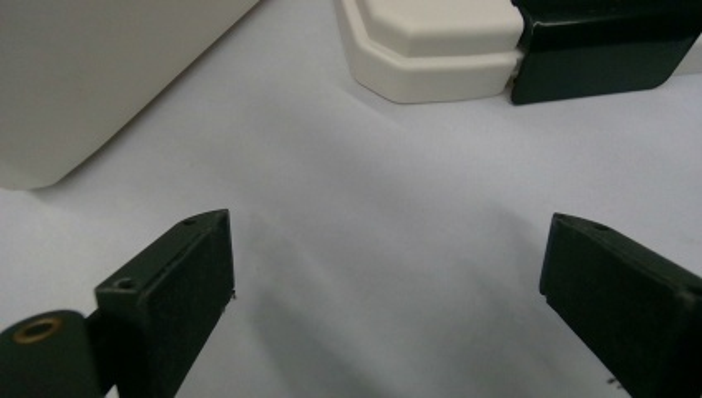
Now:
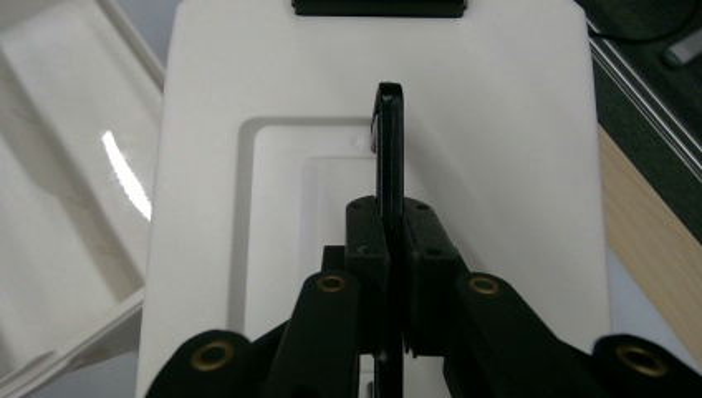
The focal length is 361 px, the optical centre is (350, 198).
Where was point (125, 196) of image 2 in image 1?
out of view
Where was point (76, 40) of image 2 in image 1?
out of view
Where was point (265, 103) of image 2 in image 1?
out of view
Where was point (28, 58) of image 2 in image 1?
out of view
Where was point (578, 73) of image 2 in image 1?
out of view
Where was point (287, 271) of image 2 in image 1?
out of view
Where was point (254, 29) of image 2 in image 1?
out of view
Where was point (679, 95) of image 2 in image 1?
out of view
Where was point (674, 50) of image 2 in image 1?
out of view
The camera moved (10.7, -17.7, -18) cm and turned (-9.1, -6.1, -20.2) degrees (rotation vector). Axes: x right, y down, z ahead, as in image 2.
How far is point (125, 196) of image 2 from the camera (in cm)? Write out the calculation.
Match in image 1: out of view, so can't triangulate
Depth by eye ~ 30.6 cm
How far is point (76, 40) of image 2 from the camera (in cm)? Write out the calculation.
Match in image 1: out of view, so can't triangulate
Depth by eye ~ 33.6 cm
